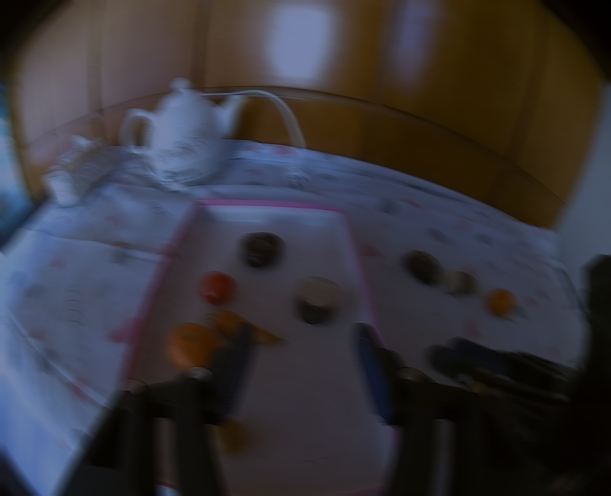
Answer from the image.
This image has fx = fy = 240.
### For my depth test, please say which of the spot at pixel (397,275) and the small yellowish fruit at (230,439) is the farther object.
spot at pixel (397,275)

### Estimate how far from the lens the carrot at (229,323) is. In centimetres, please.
17.3

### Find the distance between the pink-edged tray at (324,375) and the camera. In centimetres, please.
17.0

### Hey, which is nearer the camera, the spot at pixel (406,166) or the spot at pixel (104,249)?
spot at pixel (104,249)

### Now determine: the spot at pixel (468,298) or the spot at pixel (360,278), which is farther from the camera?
spot at pixel (468,298)

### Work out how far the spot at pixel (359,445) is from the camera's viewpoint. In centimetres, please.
13.0

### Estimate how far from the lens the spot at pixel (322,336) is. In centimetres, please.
19.5

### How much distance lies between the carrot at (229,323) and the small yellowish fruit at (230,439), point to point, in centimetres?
9.0

